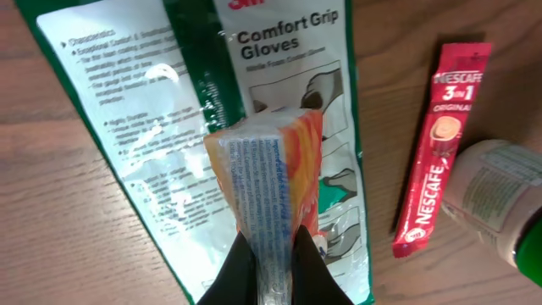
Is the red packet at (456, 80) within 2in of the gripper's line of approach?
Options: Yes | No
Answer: No
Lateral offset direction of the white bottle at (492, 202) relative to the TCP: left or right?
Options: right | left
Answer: right
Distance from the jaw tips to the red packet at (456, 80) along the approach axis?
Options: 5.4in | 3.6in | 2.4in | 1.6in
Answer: 3.6in
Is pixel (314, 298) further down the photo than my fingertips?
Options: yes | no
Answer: yes
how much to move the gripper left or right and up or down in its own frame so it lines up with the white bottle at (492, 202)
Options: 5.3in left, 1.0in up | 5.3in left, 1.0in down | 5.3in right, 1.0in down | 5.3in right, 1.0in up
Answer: 5.3in right, 1.0in down
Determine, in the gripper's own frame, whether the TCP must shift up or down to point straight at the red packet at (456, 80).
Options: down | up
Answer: up
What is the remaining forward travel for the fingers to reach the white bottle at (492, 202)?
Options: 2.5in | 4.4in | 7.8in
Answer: 2.5in
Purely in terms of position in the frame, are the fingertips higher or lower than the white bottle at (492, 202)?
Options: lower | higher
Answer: lower
